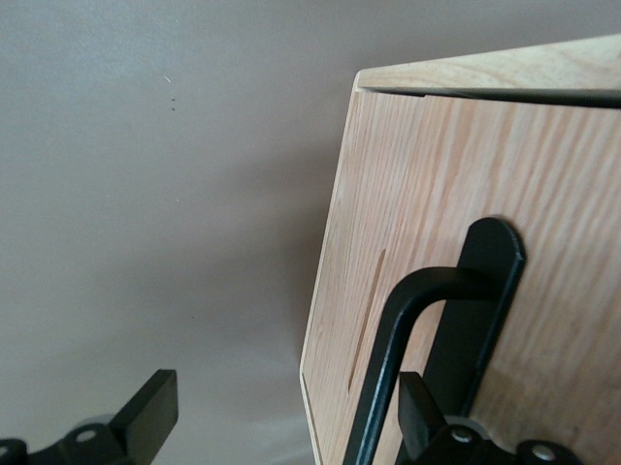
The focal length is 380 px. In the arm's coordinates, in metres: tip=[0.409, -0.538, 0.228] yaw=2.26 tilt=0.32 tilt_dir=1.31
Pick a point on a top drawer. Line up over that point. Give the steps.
Top drawer: at (543, 194)
Spot straight below the gripper: (255, 200)
Gap right in the image ≈ 0.075 m
Gap up in the image ≈ 0.080 m
Image right, in the arm's axes = (cos(yaw), sin(yaw)) = (cos(2.26), sin(2.26)) = (-0.636, 0.772)
Image up, in the arm's axes = (-sin(yaw), cos(yaw)) = (-0.772, -0.636)
Move = gap right · image right + gap up · image up = 0.075 · (-0.636, 0.772) + 0.080 · (-0.772, -0.636) = (-0.109, 0.007) m
Goal = tip + move = (0.409, -0.538) + (-0.109, 0.007) = (0.300, -0.531) m
Distance to move = √((-0.109)² + 0.007²) = 0.109 m
Lined up to begin with (within 0.02 m)? 0.109 ≥ 0.02, so no
